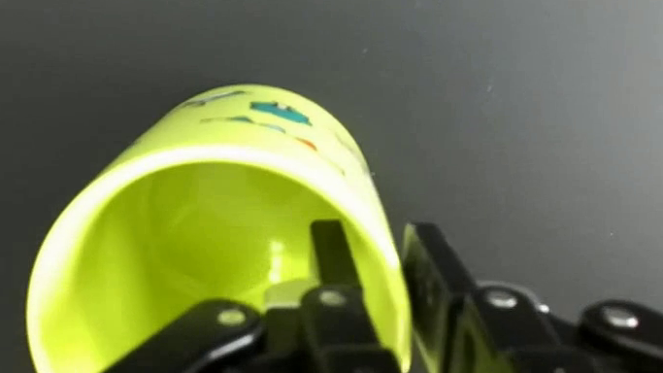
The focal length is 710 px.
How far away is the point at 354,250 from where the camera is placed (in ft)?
0.590

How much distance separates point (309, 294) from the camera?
0.129 metres

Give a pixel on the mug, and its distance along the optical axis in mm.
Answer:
(197, 226), 242 mm

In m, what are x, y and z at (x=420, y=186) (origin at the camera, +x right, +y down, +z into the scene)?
(0.030, 0.000, 0.247)

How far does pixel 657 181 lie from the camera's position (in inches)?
9.82

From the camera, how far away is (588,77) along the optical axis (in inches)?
9.41

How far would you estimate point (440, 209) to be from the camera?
9.84 inches

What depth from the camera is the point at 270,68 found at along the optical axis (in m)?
0.234

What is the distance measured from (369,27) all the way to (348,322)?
5.23 inches

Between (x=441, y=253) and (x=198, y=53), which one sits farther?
(x=198, y=53)

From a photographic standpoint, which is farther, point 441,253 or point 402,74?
point 402,74

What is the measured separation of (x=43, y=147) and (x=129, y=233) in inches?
2.02

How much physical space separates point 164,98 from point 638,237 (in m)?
0.167

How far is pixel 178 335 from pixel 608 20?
0.592 feet

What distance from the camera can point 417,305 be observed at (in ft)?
0.531

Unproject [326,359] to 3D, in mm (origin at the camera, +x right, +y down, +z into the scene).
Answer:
(-1, 25, 103)

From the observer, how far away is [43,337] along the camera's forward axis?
6.01 inches
